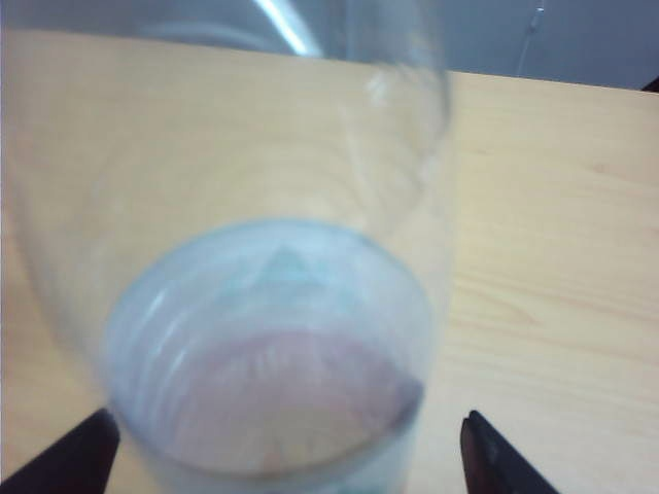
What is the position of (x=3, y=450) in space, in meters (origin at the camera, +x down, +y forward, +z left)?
(0.088, 0.200, 0.143)

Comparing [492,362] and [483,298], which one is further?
[483,298]

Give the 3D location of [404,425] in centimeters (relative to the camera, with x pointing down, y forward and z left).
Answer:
(8.1, 21.0, -3.1)

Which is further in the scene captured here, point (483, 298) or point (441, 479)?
point (483, 298)

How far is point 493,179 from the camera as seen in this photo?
0.37 meters

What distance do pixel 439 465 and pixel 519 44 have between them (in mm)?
1613

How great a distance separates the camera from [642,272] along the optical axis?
28.7 cm

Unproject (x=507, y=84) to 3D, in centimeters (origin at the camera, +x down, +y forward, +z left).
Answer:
(-17.7, 51.8, -18.9)

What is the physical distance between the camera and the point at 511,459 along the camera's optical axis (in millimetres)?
83

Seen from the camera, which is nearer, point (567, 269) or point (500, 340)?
point (500, 340)

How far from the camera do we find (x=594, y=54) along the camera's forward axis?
1.46 m

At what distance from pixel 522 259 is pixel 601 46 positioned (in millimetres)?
1485

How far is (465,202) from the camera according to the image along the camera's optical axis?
1.131ft

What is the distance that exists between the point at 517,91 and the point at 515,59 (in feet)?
3.95

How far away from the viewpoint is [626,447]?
203 millimetres

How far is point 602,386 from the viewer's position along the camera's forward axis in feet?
0.74

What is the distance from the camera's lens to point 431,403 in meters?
0.22

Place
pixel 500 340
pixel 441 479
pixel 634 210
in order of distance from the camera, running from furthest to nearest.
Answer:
pixel 634 210 → pixel 500 340 → pixel 441 479

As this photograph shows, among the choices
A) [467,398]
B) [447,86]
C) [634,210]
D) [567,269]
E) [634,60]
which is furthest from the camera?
[634,60]

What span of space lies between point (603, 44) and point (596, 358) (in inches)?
60.82

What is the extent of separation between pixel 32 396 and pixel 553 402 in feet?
0.80

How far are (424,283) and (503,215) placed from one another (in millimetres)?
99

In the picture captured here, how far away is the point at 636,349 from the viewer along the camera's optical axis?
0.24m
